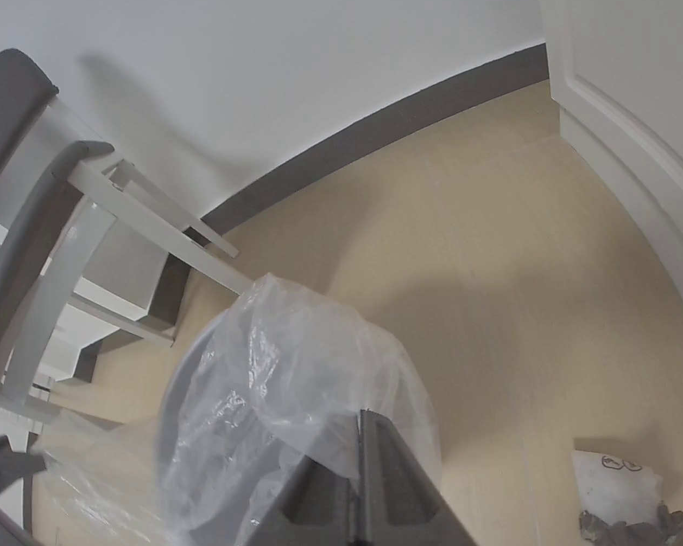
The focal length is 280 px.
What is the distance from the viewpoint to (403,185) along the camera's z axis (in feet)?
1.821

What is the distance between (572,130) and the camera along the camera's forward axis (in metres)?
0.350

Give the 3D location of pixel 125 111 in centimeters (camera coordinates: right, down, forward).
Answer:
(-52.1, -38.1, 51.6)

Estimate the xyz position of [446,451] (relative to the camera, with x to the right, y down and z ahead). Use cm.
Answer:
(12.7, 22.1, 29.6)

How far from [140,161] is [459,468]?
934 mm

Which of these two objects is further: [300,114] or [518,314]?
[300,114]

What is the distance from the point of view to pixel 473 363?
0.331 m

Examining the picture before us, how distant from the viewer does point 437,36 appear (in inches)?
17.47

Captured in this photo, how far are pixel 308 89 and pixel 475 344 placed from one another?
23.09 inches

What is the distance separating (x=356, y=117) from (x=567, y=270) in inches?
21.00

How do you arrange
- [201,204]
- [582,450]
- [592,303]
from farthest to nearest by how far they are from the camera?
[201,204], [592,303], [582,450]

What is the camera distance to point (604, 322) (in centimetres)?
25.9

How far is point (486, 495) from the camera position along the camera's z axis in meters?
0.245

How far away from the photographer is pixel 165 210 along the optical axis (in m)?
0.610

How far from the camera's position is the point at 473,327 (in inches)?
13.90

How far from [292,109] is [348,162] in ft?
0.642

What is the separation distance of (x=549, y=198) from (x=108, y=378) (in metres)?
1.495

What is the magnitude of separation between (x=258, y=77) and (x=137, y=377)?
0.931 m

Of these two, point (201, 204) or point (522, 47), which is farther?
point (201, 204)

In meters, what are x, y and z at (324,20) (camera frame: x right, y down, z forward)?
(-0.037, -0.481, 0.422)

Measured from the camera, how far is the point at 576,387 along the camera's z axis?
0.249m

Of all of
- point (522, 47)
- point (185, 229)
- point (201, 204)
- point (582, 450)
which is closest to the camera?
point (582, 450)

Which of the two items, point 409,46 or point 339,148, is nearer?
point 409,46
